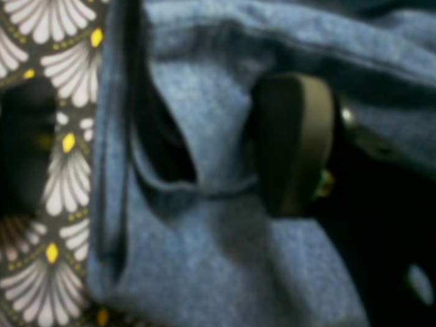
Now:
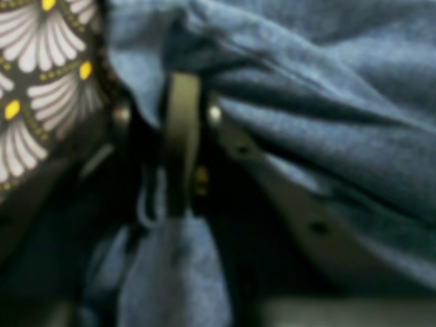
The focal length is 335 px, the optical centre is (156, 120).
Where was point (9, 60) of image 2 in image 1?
[24, 33]
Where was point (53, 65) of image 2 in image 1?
[66, 35]
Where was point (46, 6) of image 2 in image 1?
out of view
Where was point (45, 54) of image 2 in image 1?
[57, 25]
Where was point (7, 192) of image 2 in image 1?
hidden
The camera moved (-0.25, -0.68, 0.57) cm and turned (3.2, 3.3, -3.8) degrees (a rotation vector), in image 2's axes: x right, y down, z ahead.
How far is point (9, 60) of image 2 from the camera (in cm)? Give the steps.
Match in image 1: (24, 33)
Lens distortion: small
Corrected for the turn = (24, 33) rotated by (-3.2, -3.3, 3.8) degrees = (9, 42)
Parallax in y = 42 - 60 = -18 px
Pixels from centre = 42 - 120 = -78 px
Depth = (focal length * move down - pixels from centre * move ahead) / parallax = (335 * (-0.68) - (-78) * 0.57) / (-18) = (-227.8 - (-44.46)) / (-18) = -183.34 / (-18) = 10.2 cm
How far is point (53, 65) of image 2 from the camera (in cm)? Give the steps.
Match in image 1: (66, 35)
Lens distortion: small
Corrected for the turn = (66, 35) rotated by (-3.2, -3.3, 3.8) degrees = (52, 47)
Parallax in y = 47 - 65 = -18 px
Pixels from centre = 47 - 120 = -73 px
Depth = (focal length * move down - pixels from centre * move ahead) / parallax = (335 * (-0.68) - (-73) * 0.57) / (-18) = (-227.8 - (-41.61)) / (-18) = -186.19 / (-18) = 10.3 cm
